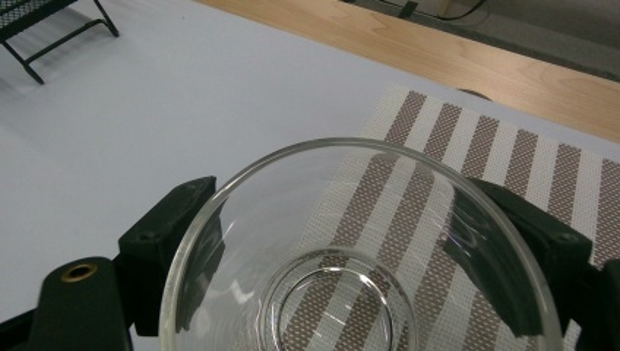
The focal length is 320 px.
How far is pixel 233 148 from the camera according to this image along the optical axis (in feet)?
0.602

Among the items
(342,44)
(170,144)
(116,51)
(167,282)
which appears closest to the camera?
(167,282)

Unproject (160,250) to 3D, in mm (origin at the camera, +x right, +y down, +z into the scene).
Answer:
(-32, 16, 68)

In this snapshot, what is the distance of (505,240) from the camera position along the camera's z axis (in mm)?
73

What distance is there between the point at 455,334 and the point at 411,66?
19.5 cm

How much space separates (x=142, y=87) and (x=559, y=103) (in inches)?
11.36

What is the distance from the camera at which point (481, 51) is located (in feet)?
0.827

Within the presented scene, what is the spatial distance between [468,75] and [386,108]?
9.2cm

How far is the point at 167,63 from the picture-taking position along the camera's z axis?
22.0cm

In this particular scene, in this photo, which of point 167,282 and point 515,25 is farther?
point 515,25

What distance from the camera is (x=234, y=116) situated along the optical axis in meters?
0.195

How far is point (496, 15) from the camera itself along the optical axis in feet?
4.101

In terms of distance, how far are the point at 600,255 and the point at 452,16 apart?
1.366 meters

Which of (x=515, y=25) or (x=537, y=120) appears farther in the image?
(x=515, y=25)

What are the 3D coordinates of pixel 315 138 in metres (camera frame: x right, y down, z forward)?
(0.004, -0.022, 0.186)

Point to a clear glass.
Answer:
[358,247]

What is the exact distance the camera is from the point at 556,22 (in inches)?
48.05

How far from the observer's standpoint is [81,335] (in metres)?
0.050
